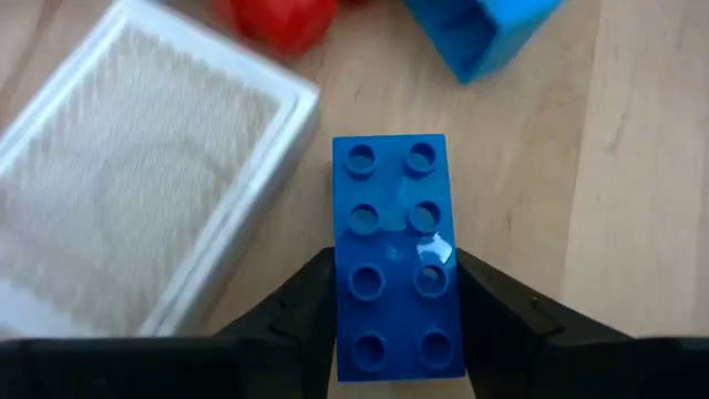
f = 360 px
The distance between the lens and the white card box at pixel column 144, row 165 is 9.5 centimetres.
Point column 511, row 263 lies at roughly 11.7 centimetres from the camera.
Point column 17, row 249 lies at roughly 8.8 centimetres from the camera.
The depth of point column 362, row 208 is 9.7 centimetres.
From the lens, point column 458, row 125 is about 12.4 centimetres away.
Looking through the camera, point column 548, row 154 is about 12.5 centimetres away.
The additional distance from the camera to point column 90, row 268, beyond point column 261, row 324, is 2.7 centimetres.
